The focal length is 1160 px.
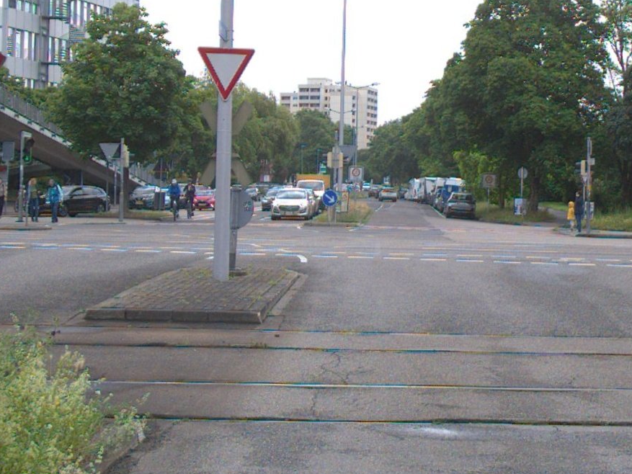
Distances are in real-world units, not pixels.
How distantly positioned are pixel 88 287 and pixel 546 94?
5136 centimetres

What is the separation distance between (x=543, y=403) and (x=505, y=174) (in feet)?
234

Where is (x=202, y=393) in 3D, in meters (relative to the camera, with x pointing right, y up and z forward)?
(-0.86, -1.12, 8.93)

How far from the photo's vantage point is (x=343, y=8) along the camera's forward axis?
5213 cm

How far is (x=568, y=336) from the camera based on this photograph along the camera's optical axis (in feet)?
42.2

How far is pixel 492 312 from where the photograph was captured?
47.2 ft

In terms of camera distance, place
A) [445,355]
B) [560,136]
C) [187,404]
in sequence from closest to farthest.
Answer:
[187,404] → [445,355] → [560,136]

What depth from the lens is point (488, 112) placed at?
6484 cm

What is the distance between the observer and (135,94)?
51.5 metres

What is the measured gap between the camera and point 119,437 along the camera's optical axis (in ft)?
21.7

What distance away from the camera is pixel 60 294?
15634 millimetres

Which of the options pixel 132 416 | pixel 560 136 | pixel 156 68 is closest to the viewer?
pixel 132 416

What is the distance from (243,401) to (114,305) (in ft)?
18.2

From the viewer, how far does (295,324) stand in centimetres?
1330

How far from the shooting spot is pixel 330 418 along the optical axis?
26.6 ft

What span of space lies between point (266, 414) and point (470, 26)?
208 ft

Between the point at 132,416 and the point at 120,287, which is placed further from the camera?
the point at 120,287

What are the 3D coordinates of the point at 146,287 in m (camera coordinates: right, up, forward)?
(-2.27, -0.65, 15.91)

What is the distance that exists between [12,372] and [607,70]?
60356 mm

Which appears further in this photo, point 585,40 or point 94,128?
point 585,40

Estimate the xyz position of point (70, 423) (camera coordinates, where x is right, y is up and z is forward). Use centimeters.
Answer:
(-131, -96, 641)

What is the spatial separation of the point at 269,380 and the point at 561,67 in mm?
57822
